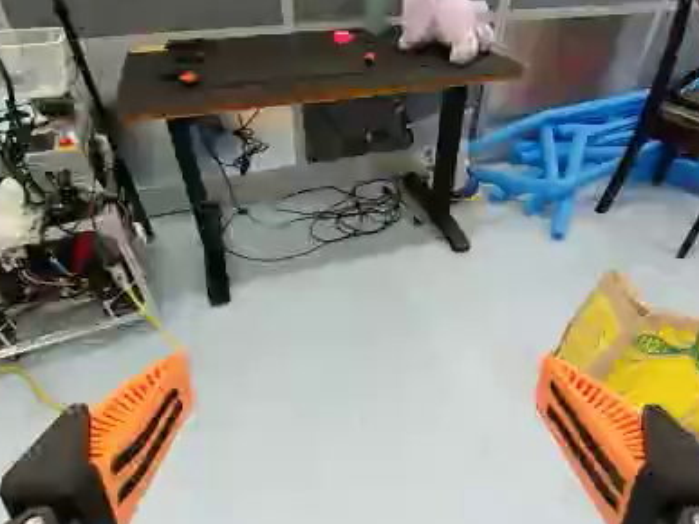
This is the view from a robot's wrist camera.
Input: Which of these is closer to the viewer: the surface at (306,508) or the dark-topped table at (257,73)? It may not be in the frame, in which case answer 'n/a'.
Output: the surface at (306,508)
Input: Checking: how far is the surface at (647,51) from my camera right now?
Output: approximately 2.08 meters
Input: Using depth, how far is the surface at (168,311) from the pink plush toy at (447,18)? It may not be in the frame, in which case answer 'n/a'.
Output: approximately 1.23 meters
